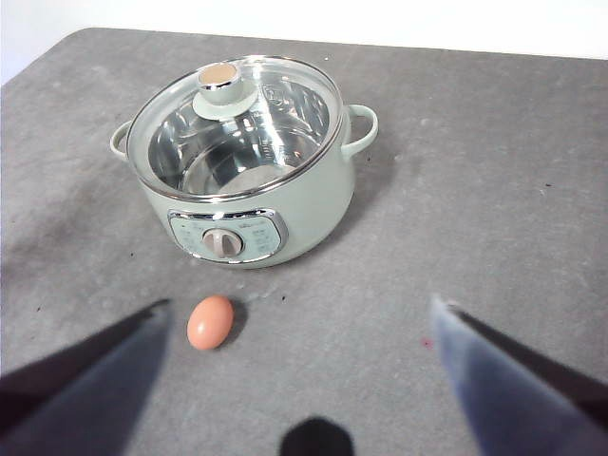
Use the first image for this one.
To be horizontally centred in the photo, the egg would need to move right.
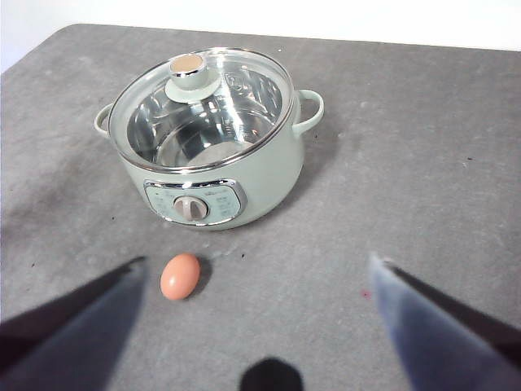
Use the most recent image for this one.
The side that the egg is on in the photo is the left.
